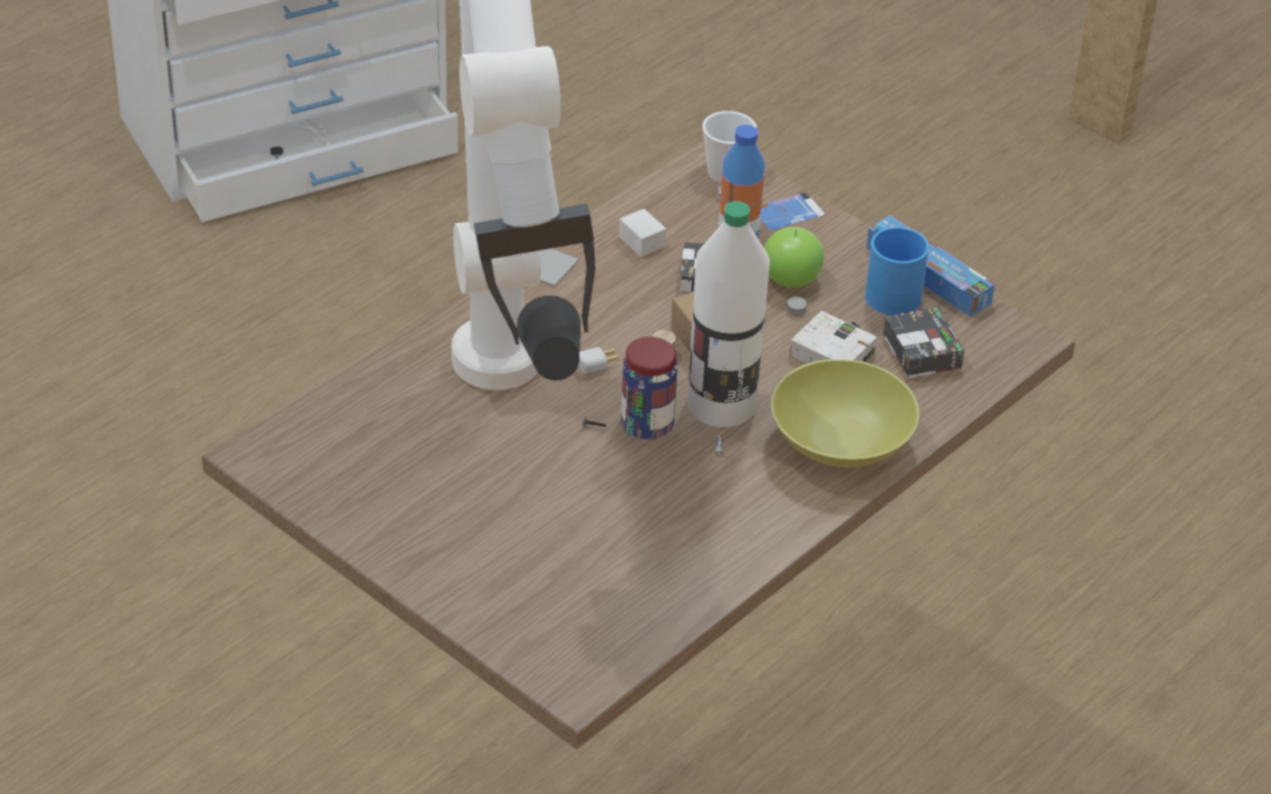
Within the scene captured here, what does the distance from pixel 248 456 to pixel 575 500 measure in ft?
1.332

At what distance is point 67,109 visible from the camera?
17.679 feet

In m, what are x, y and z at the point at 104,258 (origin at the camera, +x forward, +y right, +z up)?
(5.048, -0.991, 0.259)

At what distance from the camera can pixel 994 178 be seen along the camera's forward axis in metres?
5.332

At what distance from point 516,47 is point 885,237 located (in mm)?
820

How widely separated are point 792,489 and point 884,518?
1.332 meters

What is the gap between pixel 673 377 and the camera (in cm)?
330.1

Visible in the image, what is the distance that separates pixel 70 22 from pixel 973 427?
2844 mm

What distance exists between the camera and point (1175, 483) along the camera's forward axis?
4.698 m

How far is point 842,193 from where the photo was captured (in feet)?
17.317

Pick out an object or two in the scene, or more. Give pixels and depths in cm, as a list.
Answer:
- mug (896, 270): 350.0 cm
- bowl (844, 412): 339.9 cm

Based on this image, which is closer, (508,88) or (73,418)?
(508,88)

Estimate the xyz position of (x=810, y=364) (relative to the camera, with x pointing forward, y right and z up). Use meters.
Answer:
(3.393, 0.220, 0.041)

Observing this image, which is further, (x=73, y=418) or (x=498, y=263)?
(x=73, y=418)

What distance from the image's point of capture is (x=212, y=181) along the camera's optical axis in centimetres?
506.4

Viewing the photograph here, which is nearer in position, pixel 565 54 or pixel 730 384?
pixel 730 384

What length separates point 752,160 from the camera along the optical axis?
11.695ft

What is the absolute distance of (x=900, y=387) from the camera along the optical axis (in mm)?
3376
